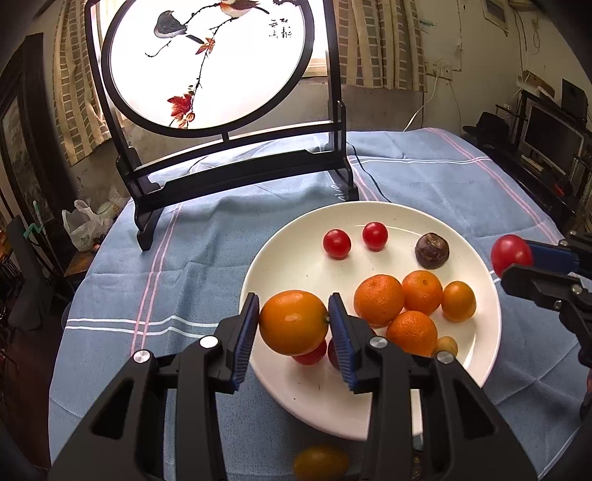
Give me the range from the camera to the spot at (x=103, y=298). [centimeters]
23.3 centimeters
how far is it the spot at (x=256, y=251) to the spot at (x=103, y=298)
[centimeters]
24.1 centimeters
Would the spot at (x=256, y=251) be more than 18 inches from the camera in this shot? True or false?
False
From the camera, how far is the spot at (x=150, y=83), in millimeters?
204 millimeters
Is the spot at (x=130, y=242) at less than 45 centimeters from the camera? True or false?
True
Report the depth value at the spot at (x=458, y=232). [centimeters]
25.9 centimeters
